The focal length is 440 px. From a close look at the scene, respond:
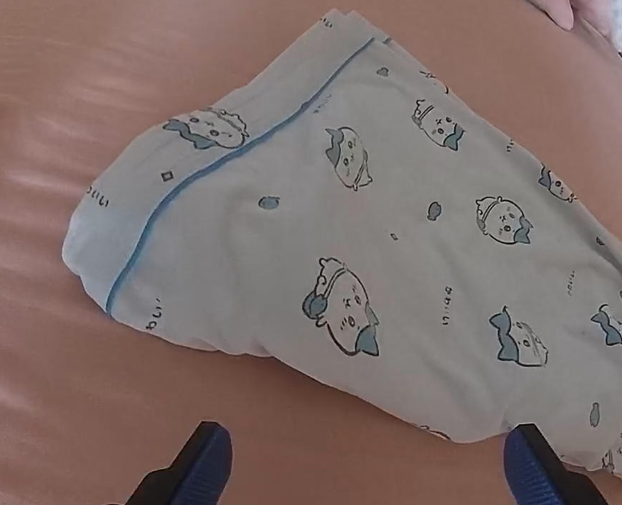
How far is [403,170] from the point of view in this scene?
0.770ft

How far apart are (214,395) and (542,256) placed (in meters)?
0.195

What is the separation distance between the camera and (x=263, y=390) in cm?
16.0

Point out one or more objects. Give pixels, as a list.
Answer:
- pink bed (38, 10)

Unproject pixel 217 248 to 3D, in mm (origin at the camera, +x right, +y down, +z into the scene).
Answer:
(-34, -2, 156)

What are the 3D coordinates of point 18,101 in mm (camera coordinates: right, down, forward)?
(-164, -88, 193)

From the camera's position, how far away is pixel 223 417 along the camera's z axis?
5.92 inches

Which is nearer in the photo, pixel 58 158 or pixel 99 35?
pixel 58 158

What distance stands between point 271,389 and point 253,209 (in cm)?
6.8

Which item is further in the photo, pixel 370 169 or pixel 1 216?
pixel 370 169

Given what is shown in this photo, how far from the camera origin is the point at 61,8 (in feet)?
0.784

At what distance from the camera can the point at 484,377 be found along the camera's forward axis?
0.589 ft

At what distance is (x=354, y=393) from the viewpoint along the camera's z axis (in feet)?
0.520

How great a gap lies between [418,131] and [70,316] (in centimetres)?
21.3

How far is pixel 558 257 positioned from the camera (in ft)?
0.770

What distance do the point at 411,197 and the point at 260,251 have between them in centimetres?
10.3

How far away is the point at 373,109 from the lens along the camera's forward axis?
250 mm

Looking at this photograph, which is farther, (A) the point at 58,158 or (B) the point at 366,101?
(B) the point at 366,101
